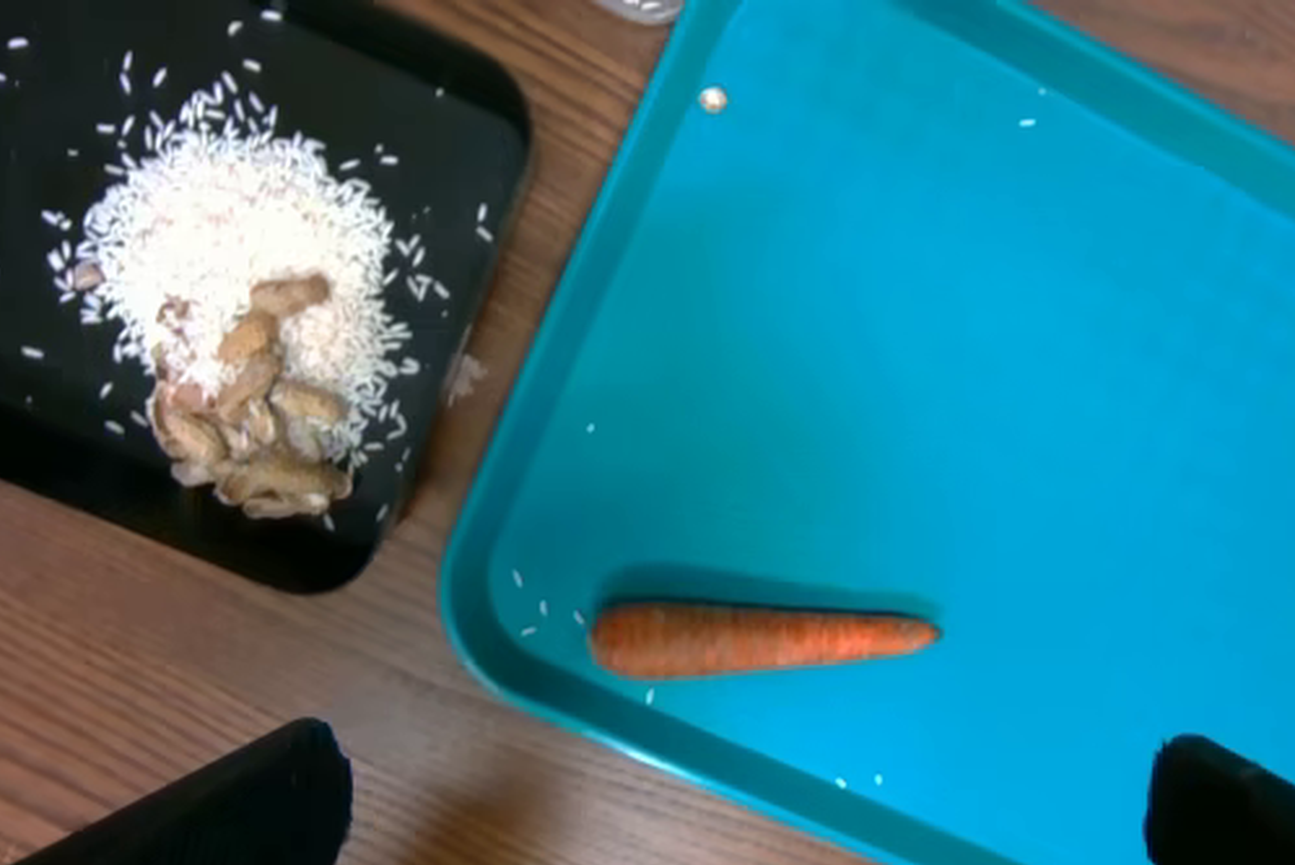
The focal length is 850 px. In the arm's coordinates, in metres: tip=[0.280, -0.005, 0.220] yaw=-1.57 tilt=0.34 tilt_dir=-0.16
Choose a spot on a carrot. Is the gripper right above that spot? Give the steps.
Carrot: at (657, 640)
Spot straight below the gripper: (713, 488)
Gap right in the picture: about -0.020 m
Gap up in the picture: about -0.052 m
Picture right, in the arm's axes = (cos(yaw), sin(yaw)) = (cos(-1.57), sin(-1.57)) = (0.001, -1.000)
Picture up, in the arm's axes = (-sin(yaw), cos(yaw)) = (1.000, 0.001)
Move = gap right * picture right + gap up * picture up = -0.020 * (0.001, -1.000) + (-0.052) * (1.000, 0.001) = (-0.052, 0.020) m
Target = tip + move = (0.280, -0.005) + (-0.052, 0.020) = (0.228, 0.015) m
Length of the move = sqrt((-0.052)^2 + 0.020^2) = 0.056 m
Lined up (within 0.02 m)? 0.056 >= 0.02, so no
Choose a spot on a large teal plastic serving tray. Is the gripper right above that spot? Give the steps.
Large teal plastic serving tray: at (1003, 362)
Spot straight below the gripper: (713, 488)
Gap right in the picture: about 0.108 m
Gap up in the picture: about 0.047 m
Picture right, in the arm's axes = (cos(yaw), sin(yaw)) = (cos(-1.57), sin(-1.57)) = (0.001, -1.000)
Picture up, in the arm's axes = (-sin(yaw), cos(yaw)) = (1.000, 0.001)
Move = gap right * picture right + gap up * picture up = 0.108 * (0.001, -1.000) + 0.047 * (1.000, 0.001) = (0.047, -0.108) m
Target = tip + move = (0.280, -0.005) + (0.047, -0.108) = (0.327, -0.113) m
Length of the move = sqrt(0.047^2 + (-0.108)^2) = 0.118 m
Lined up (within 0.02 m)? 0.118 >= 0.02, so no
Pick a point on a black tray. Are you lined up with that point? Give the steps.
Black tray: at (369, 81)
Spot straight below the gripper: (713, 488)
Gap right in the picture: about -0.121 m
Gap up in the picture: about 0.143 m
Picture right, in the arm's axes = (cos(yaw), sin(yaw)) = (cos(-1.57), sin(-1.57)) = (0.001, -1.000)
Picture up, in the arm's axes = (-sin(yaw), cos(yaw)) = (1.000, 0.001)
Move = gap right * picture right + gap up * picture up = -0.121 * (0.001, -1.000) + 0.143 * (1.000, 0.001) = (0.143, 0.121) m
Target = tip + move = (0.280, -0.005) + (0.143, 0.121) = (0.423, 0.116) m
Length of the move = sqrt(0.143^2 + 0.121^2) = 0.187 m
Lined up (within 0.02 m)? 0.187 >= 0.02, so no
